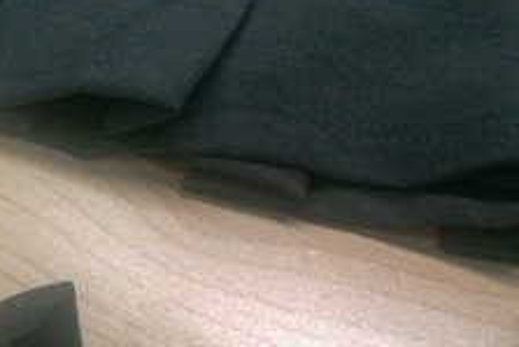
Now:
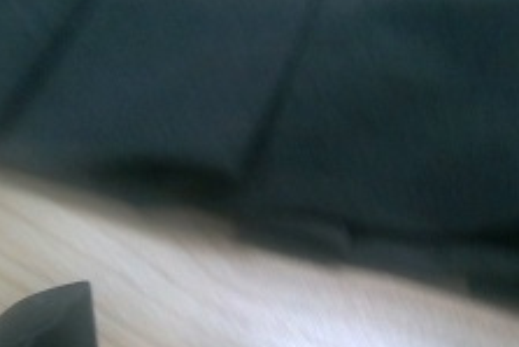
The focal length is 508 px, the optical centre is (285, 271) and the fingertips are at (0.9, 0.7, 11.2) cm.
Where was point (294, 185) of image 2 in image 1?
[247, 129]
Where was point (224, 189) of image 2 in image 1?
[169, 135]
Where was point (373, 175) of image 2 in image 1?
[334, 118]
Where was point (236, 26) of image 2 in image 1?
out of view
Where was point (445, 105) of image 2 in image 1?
[415, 45]
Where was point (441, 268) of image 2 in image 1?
[406, 218]
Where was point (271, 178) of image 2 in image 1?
[221, 122]
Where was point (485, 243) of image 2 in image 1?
[455, 190]
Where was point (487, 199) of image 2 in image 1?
[458, 140]
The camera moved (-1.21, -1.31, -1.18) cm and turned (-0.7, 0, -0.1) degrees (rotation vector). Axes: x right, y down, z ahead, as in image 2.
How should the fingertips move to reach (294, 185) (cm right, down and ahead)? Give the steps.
Match in image 1: (247, 129)
Lens distortion: small
With the camera's turn undone = (247, 129) rotated by (0.7, 0, 0.1) degrees = (247, 122)
Disparity in y = 122 - 185 = -63 px
Pixels from centre = 122 - 271 = -149 px
Depth = (focal length × move down - pixels from centre × move ahead) / disparity = (508 × (-1.31) - (-149) × (-1.18)) / (-63) = (-665.48 - 175.82) / (-63) = -841.3 / (-63) = 13.4 cm
Right of the camera = (x - centre x) × depth / focal length = (294 - 285) × 13.4 / 508 = 0.2 cm
Down from the camera = (y - centre y) × depth / focal length = (185 - 271) × 13.4 / 508 = -2.3 cm
From the fingertips = (right, down, depth) - fingertips = (0.2, -2.3, 13.4) - (0.9, 0.7, 11.2) = (-0.7, -3.0, 2.2) cm
Would closing now pinch that exact spot? no
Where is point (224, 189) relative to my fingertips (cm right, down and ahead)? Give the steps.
Match in image 1: (169, 135)
Lens distortion: small
With the camera's turn undone = (169, 135) rotated by (0.7, 0, 0.1) degrees = (169, 128)
Disparity in y = 128 - 189 = -61 px
Pixels from centre = 128 - 271 = -143 px
Depth = (focal length × move down - pixels from centre × move ahead) / disparity = (508 × (-1.31) - (-143) × (-1.18)) / (-61) = (-665.48 - 168.74) / (-61) = -834.22 / (-61) = 13.7 cm
Right of the camera = (x - centre x) × depth / focal length = (224 - 285) × 13.7 / 508 = -1.6 cm
Down from the camera = (y - centre y) × depth / focal length = (189 - 271) × 13.7 / 508 = -2.2 cm
From the fingertips = (right, down, depth) - fingertips = (-1.6, -2.2, 13.7) - (0.9, 0.7, 11.2) = (-2.5, -2.9, 2.5) cm
Would closing now pinch that exact spot? no
